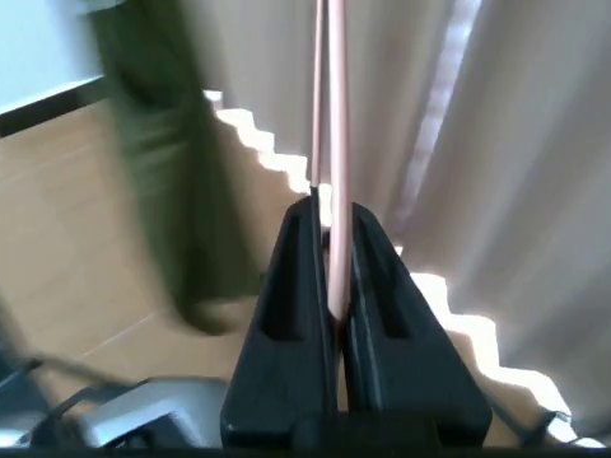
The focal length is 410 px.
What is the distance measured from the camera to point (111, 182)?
1.478 m

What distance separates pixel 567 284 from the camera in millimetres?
812

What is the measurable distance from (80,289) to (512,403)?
122.7 centimetres

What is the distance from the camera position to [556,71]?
1.989 ft

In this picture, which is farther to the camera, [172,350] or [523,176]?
[172,350]

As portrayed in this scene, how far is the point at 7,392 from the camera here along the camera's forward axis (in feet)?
1.230

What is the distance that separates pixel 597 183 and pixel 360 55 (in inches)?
18.29

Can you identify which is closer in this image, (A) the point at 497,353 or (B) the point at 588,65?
(B) the point at 588,65

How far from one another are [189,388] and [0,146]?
141.9cm

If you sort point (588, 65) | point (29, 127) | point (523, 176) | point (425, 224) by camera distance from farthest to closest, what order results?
1. point (29, 127)
2. point (425, 224)
3. point (523, 176)
4. point (588, 65)

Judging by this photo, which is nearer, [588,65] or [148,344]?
[588,65]

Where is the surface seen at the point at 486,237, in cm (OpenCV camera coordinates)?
(38.6, 1.8, 88.5)

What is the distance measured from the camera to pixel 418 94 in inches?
31.07

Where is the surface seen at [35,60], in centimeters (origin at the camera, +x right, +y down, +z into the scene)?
(-105.0, -65.5, 157.2)

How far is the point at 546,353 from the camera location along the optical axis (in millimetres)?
947

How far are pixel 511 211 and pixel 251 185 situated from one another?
83.9 cm

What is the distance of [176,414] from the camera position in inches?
30.56

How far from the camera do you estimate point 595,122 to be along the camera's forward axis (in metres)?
0.584

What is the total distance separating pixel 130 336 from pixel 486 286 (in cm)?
94.6

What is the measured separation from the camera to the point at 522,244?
80.4 cm

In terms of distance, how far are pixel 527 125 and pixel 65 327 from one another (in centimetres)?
125.3

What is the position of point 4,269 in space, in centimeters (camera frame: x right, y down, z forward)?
(-96.6, 12.9, 129.7)

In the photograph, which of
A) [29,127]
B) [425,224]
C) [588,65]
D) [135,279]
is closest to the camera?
[588,65]
